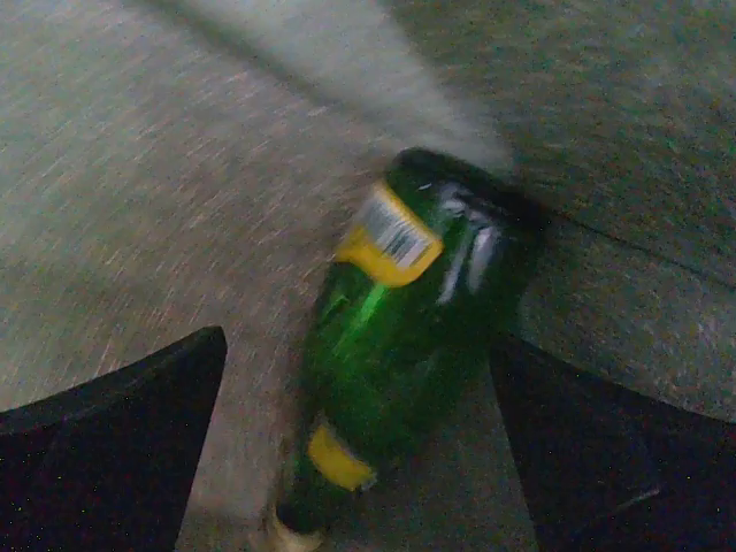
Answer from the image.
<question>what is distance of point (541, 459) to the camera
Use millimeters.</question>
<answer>105 mm</answer>
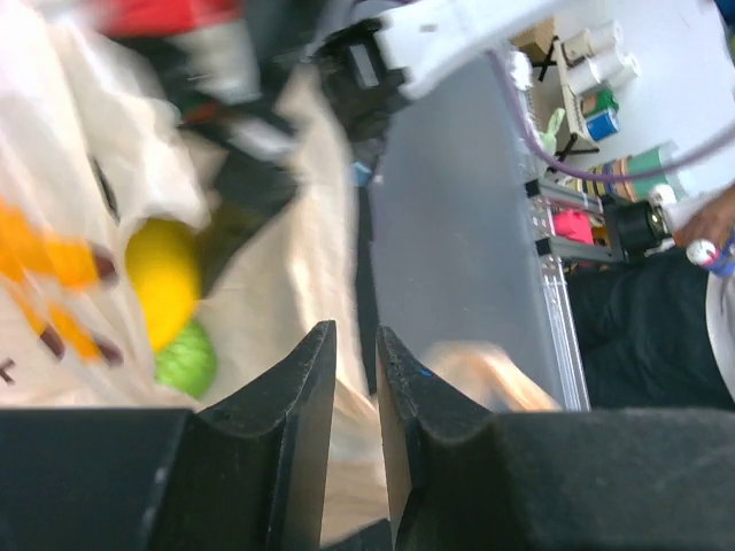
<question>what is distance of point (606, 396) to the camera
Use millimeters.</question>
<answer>1028 mm</answer>
